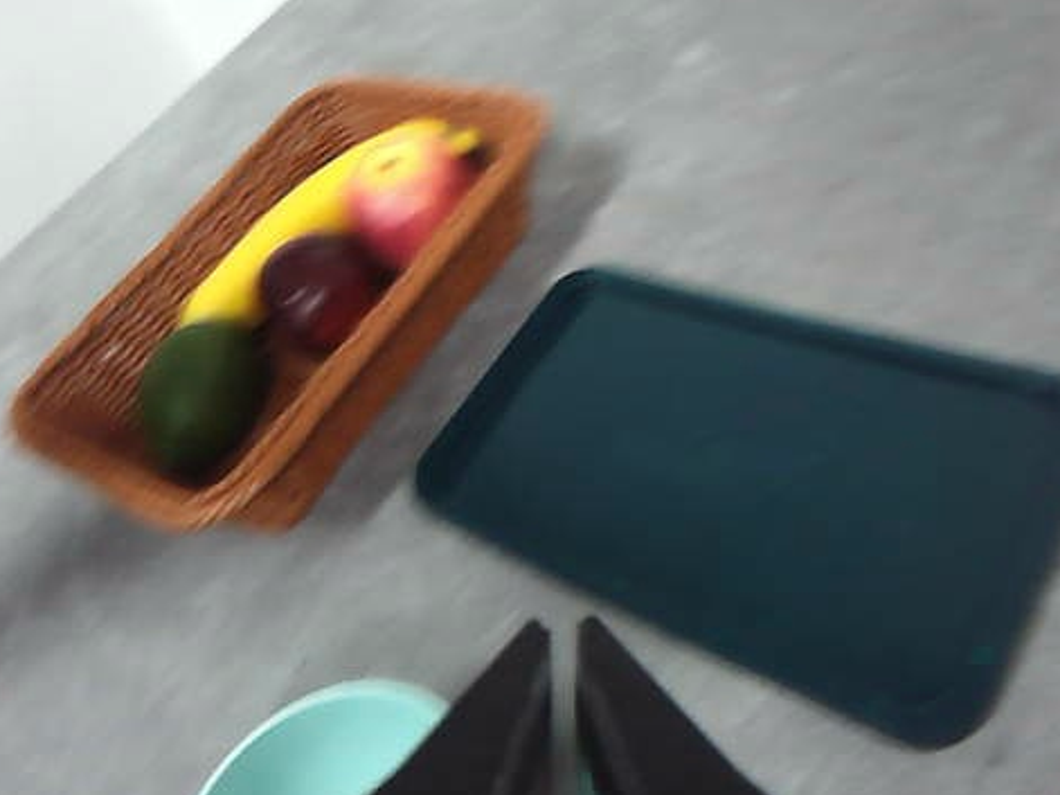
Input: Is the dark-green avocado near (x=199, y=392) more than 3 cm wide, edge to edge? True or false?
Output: true
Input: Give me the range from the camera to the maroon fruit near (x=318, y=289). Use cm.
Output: I'd say 51.4 cm.
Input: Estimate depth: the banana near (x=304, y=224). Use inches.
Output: The depth is 22.1 in.
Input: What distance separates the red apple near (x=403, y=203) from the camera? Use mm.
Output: The depth is 518 mm.
